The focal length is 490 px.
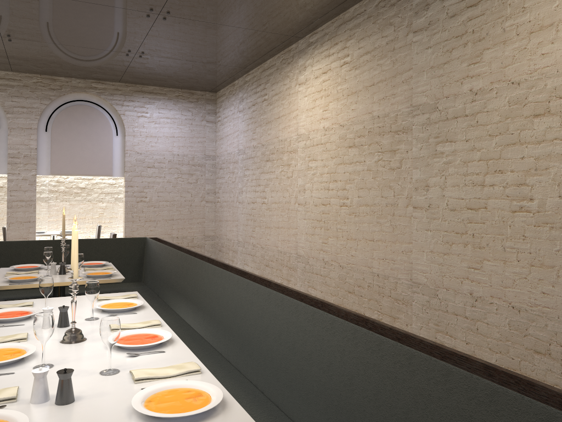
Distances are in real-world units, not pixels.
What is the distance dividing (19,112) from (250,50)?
15.6 ft

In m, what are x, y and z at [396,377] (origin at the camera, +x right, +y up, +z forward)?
(0.40, -0.65, 1.69)

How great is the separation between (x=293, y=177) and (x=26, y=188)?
538 cm

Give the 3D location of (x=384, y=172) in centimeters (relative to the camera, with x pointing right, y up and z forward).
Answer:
(114, 20, 536)

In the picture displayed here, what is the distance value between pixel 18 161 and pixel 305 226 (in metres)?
5.84

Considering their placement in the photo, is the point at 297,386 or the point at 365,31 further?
the point at 365,31

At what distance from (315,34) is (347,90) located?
1.23 meters

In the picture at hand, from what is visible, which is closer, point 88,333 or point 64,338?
point 64,338

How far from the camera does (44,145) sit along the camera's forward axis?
9.50 metres

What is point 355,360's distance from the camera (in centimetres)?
192

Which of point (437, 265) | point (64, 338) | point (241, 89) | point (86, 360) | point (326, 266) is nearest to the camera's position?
point (86, 360)

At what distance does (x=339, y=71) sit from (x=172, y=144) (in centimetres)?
527

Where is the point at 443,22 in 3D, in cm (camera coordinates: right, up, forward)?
(153, 158, 457)

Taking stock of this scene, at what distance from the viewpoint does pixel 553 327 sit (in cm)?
354

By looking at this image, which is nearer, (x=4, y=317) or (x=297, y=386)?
(x=297, y=386)

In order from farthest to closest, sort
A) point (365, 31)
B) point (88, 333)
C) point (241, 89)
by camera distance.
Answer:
point (241, 89) > point (365, 31) > point (88, 333)

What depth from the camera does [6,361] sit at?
210cm

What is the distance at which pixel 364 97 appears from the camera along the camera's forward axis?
225 inches

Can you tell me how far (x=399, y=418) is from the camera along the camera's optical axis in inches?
65.4

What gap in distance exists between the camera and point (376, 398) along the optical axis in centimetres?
178

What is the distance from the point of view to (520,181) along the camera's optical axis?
12.5ft

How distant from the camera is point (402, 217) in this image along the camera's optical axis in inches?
200

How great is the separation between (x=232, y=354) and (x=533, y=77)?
3.00m
